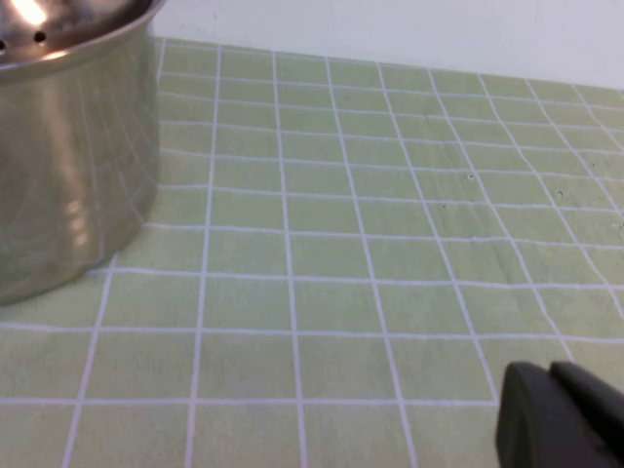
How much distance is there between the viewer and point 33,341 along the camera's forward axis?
0.919 feet

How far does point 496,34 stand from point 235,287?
38.9 centimetres

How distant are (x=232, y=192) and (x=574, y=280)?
22.4 centimetres

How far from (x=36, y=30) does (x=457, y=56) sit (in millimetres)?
374

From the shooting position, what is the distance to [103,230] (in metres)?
0.30

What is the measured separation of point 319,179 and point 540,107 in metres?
0.26

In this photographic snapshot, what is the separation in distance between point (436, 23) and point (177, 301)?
385 millimetres

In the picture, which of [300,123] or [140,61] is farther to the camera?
[300,123]

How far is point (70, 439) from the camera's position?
24.6 centimetres

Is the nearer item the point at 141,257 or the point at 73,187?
the point at 73,187

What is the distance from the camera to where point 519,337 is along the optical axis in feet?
1.06

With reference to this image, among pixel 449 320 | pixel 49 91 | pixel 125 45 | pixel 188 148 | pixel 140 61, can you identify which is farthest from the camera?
pixel 188 148

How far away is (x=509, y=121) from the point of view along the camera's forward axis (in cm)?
51.5

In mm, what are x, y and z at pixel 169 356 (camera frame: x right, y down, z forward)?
(-66, 51, 283)

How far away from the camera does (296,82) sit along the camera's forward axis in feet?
1.71

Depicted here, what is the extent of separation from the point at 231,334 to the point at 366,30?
14.44 inches

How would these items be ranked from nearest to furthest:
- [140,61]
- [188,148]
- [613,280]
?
[140,61] → [613,280] → [188,148]

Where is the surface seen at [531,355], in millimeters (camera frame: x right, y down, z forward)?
(120, 56, 314)

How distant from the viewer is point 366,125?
480 millimetres

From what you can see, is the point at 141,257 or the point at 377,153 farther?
the point at 377,153

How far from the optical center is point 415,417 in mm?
275

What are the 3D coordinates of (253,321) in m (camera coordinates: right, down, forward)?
(-0.028, 0.038, 0.306)

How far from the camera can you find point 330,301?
1.064ft
